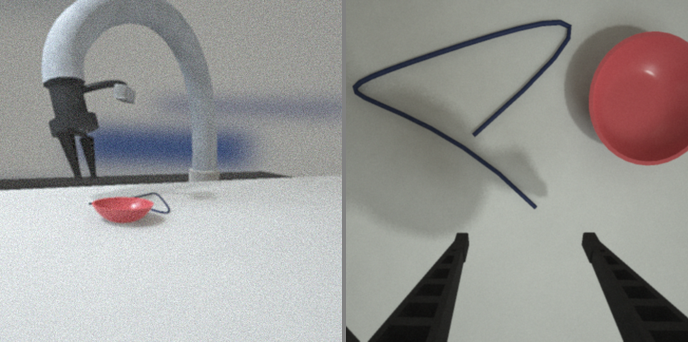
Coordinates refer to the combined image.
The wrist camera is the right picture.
Measured from the camera, the bowl at (x=651, y=98) is 19 cm away.
Pixel (x=402, y=104) lies at roughly 17 cm from the camera.
Pixel (x=513, y=287) has a depth from the camera of 19 cm.
